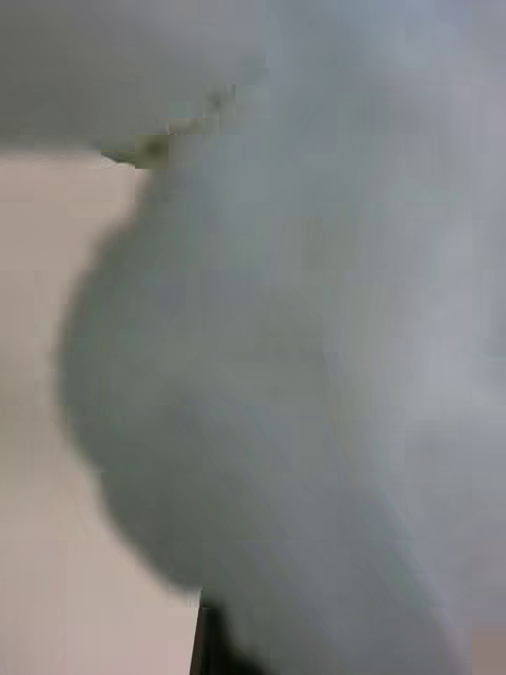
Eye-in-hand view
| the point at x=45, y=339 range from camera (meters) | 0.23 |
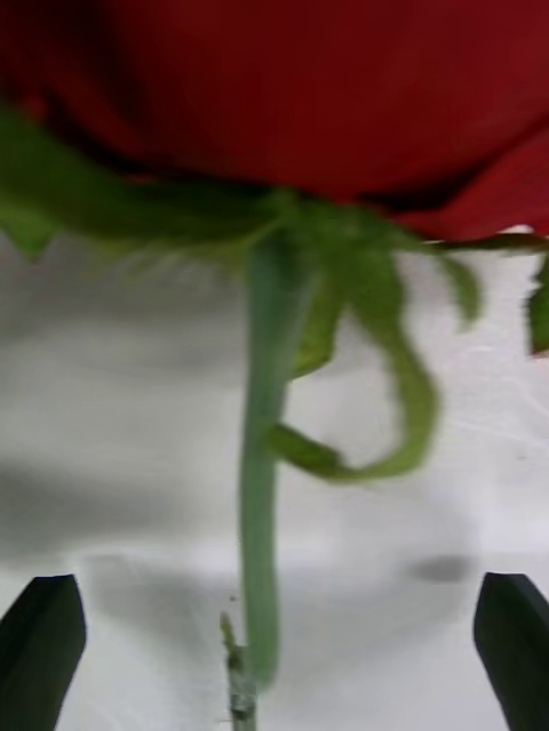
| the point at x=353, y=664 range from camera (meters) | 0.12 |
